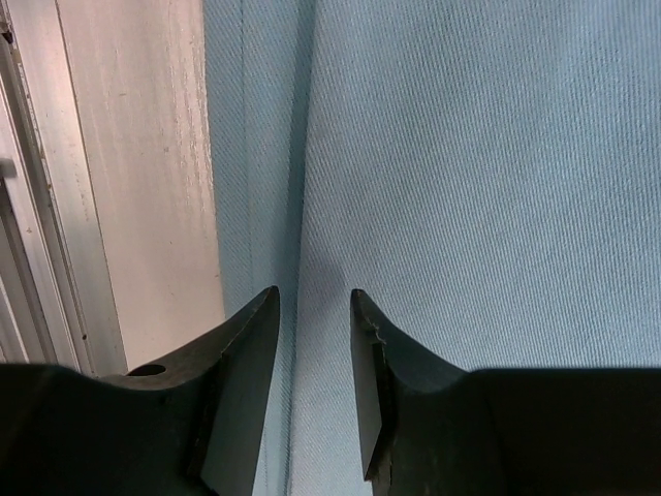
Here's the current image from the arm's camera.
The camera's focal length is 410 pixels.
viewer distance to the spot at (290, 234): 157 mm
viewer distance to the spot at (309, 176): 145 mm
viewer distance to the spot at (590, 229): 153 mm
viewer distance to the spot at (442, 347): 175 mm
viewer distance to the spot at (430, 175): 144 mm
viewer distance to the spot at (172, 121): 142 mm
